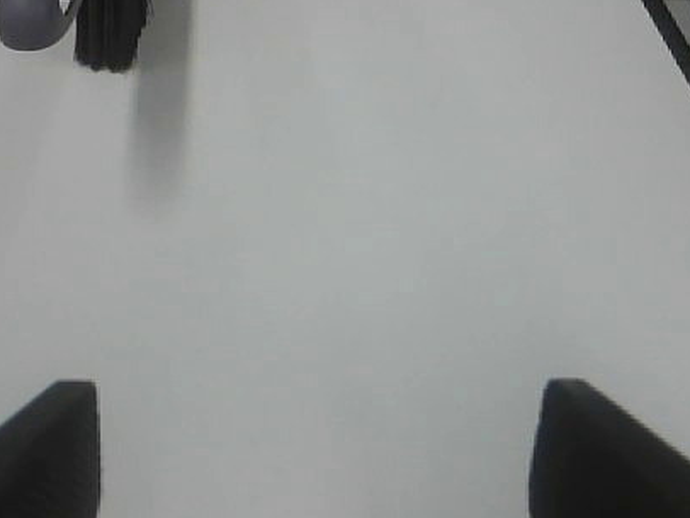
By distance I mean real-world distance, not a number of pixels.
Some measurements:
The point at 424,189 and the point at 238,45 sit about 16.0 centimeters from each other.
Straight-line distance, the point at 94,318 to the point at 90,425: 30.3 centimeters.
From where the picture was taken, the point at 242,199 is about 45.5 centimeters away.
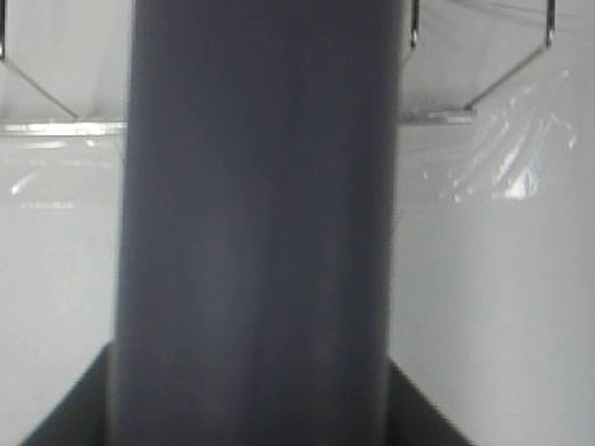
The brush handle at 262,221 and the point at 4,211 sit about 25.8 centimeters from each other.
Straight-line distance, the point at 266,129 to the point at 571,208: 26.5 centimeters.
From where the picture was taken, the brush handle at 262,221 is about 7.9 centimeters away.
